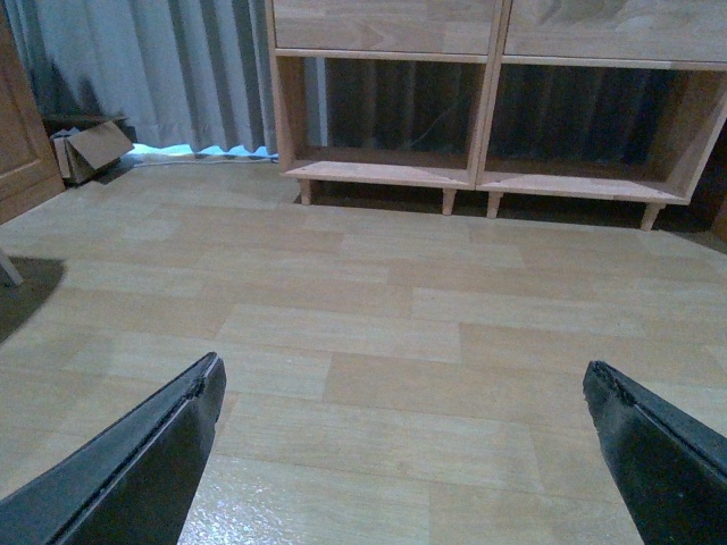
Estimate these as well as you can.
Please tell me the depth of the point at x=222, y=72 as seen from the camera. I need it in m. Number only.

1.706

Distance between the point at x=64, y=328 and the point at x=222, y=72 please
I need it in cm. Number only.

117.8

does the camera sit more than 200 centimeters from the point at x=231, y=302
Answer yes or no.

No

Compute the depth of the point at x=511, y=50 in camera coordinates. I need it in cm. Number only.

121.1

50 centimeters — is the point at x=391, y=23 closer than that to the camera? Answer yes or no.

No

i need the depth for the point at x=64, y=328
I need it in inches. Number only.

36.9

